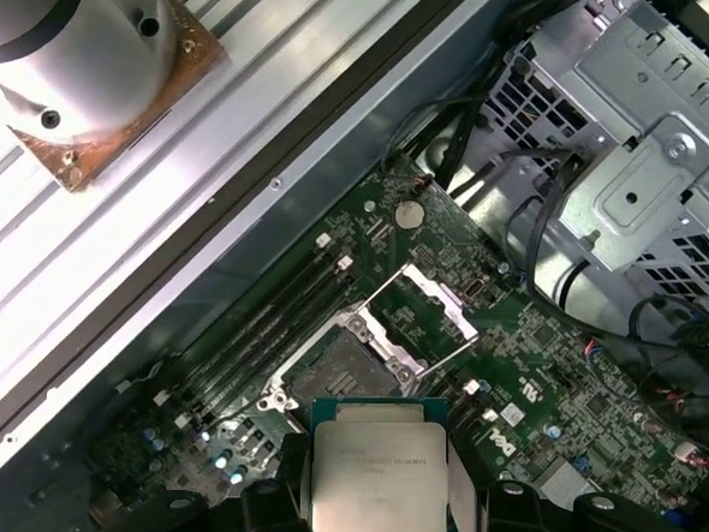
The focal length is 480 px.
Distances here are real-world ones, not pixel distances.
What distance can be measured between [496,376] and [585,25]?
0.217 m

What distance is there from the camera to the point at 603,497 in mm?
106

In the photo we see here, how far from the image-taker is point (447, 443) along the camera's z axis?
5.96 inches

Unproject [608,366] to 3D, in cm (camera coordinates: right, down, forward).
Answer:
(17.3, 6.9, 32.3)

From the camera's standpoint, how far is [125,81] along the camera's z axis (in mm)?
317

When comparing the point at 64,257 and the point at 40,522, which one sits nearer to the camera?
the point at 40,522

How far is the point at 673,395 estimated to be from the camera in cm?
31.5

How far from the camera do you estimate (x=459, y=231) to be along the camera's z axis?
0.330 m

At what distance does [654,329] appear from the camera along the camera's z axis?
1.112 feet

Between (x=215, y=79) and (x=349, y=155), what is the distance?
166 millimetres

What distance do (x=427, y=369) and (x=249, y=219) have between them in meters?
0.185

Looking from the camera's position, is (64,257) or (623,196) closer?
(623,196)

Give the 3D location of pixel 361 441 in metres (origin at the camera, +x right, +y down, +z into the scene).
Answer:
(0.002, 0.056, 0.151)

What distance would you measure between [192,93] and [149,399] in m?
0.225

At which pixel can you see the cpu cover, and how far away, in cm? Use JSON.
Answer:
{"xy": [450, 306], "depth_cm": 27.9}

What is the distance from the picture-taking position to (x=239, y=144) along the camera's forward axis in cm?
35.5

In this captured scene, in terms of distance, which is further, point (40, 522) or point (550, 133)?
point (550, 133)

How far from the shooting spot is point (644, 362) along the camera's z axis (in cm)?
32.1
